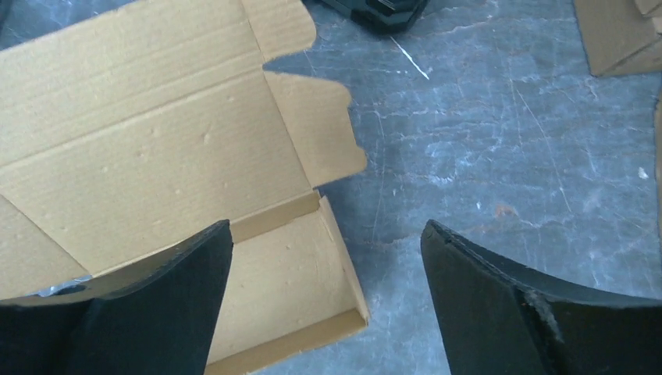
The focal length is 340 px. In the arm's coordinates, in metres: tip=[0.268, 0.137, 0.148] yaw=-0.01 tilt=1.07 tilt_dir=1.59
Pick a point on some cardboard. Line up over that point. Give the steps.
Cardboard: at (164, 140)
Where the gripper would land: (334, 238)
Offset right in the picture: about -0.090 m
Offset up in the picture: about 0.048 m
Picture right, in the arm's axes = (cos(yaw), sin(yaw)) = (cos(-0.01), sin(-0.01)) = (1.000, -0.010)
Picture up, in the arm's axes = (-sin(yaw), cos(yaw)) = (0.010, 1.000)
Move = offset right * picture right + offset up * picture up = -0.090 * (1.000, -0.010) + 0.048 * (0.010, 1.000) = (-0.090, 0.049) m
New position = tip + move = (0.268, 0.137) + (-0.090, 0.049) = (0.178, 0.186) m
Distance to move = sqrt((-0.090)^2 + 0.049^2) = 0.102 m
Lined up before moving (within 0.02 m)? 0.102 >= 0.02, so no
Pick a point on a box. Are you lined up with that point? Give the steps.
Box: at (621, 38)
Where the gripper would land: (334, 238)
Offset right in the picture: about 0.233 m
Offset up in the picture: about 0.158 m
Picture right, in the arm's axes = (cos(yaw), sin(yaw)) = (cos(-0.01), sin(-0.01)) = (1.000, -0.010)
Picture up, in the arm's axes = (-sin(yaw), cos(yaw)) = (0.010, 1.000)
Move = offset right * picture right + offset up * picture up = 0.233 * (1.000, -0.010) + 0.158 * (0.010, 1.000) = (0.235, 0.156) m
New position = tip + move = (0.268, 0.137) + (0.235, 0.156) = (0.503, 0.293) m
Distance to move = sqrt(0.235^2 + 0.156^2) = 0.282 m
Lined up (within 0.02 m)? 0.282 >= 0.02, so no
